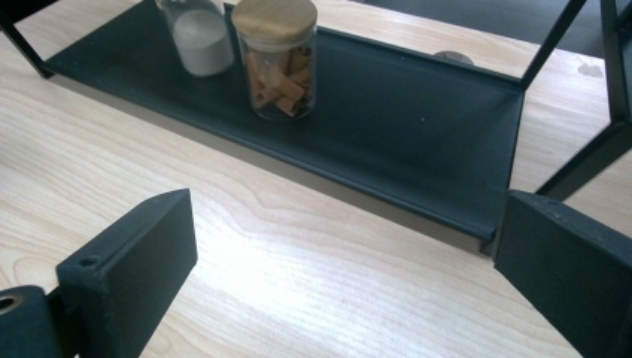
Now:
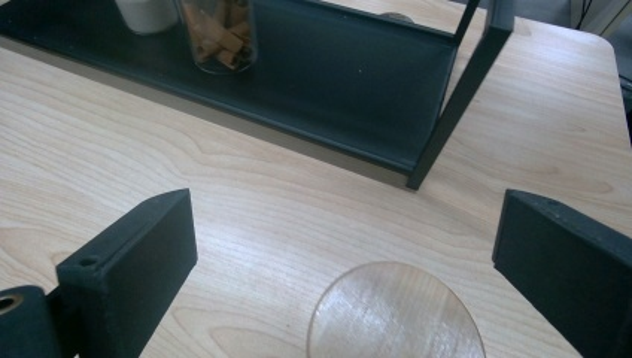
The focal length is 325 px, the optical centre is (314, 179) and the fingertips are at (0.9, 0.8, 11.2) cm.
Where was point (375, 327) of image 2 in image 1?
out of view
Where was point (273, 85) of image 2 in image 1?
[333, 134]
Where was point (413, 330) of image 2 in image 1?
out of view
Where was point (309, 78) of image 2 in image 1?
[369, 126]
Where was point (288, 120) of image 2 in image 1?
[351, 173]
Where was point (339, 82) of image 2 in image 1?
[401, 132]
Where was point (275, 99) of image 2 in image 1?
[335, 149]
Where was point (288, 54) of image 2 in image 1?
[346, 99]
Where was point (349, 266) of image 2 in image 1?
[424, 344]
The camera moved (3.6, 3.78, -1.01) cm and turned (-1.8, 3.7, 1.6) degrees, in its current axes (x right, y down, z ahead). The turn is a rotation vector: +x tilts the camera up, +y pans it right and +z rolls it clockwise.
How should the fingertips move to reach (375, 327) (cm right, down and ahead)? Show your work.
Same point in image 1: out of view, so can't triangulate
Depth by eye ≈ 12.5 cm
Right of the camera = (x − centre x) × depth ÷ focal length = (375 − 314) × 12.5 ÷ 325 = 2.3 cm
Down from the camera = (y − centre y) × depth ÷ focal length = (327 − 179) × 12.5 ÷ 325 = 5.7 cm
From the fingertips = (right, down, depth) − fingertips = (2.3, 5.7, 12.5) − (0.9, 0.8, 11.2) = (1.4, 4.9, 1.3) cm
If I closed now, would that point be between the fingertips? no
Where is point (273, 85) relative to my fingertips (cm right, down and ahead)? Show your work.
Same point in image 1: (333, 134)
Lens distortion: small
Without the rotation = (333, 134) rotated by (1.8, -3.7, -1.6) degrees = (311, 123)
Parallax in x = 311 − 273 = 38 px
Pixels from centre = 311 − 314 = -3 px
Depth = (focal length × move right − pixels from centre × move ahead) ÷ parallax = (325 × 3.6 − (-3) × (-1.01)) ÷ 38 = (1170 − 3.03) ÷ 38 = 1166.97 ÷ 38 = 30.7 cm
Right of the camera = (x − centre x) × depth ÷ focal length = (273 − 314) × 30.7 ÷ 325 = -3.9 cm
Down from the camera = (y − centre y) × depth ÷ focal length = (85 − 179) × 30.7 ÷ 325 = -8.9 cm
From the fingertips = (right, down, depth) − fingertips = (-3.9, -8.9, 30.7) − (0.9, 0.8, 11.2) = (-4.8, -9.7, 19.5) cm
If I closed now, would that point be between the fingertips? no
